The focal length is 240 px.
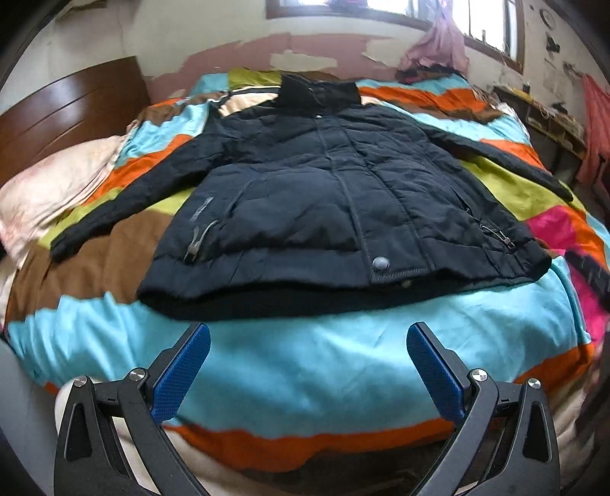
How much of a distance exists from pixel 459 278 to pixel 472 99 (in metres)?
1.240

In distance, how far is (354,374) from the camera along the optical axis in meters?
0.142

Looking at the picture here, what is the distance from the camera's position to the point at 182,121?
50.4 centimetres

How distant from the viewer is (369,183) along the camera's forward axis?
0.753ft

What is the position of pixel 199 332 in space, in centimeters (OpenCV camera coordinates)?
(-4.8, 3.4, 9.4)

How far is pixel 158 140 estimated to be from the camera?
46.4 cm

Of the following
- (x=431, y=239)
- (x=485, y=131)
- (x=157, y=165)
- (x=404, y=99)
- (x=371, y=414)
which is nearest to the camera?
(x=371, y=414)

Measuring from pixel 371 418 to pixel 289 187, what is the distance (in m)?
0.197

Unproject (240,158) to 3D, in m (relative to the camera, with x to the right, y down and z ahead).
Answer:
(-0.112, -0.168, 0.365)

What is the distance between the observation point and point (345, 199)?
19.3 cm

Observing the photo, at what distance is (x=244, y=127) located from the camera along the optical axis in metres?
0.425

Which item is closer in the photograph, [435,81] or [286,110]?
[286,110]

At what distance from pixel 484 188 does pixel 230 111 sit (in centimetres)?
61.3

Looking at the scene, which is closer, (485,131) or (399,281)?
(399,281)

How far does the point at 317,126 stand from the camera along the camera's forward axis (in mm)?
435

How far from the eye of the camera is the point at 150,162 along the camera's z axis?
1.327 ft

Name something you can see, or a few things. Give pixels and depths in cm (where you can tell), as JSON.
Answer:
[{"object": "pale pillow", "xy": [57, 187]}, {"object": "brown wooden headboard", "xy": [69, 111]}, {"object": "quilt", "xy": [305, 366], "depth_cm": 14.9}, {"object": "round snap", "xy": [380, 263], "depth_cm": 15.1}]

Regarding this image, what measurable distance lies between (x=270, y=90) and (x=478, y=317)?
75.7 cm
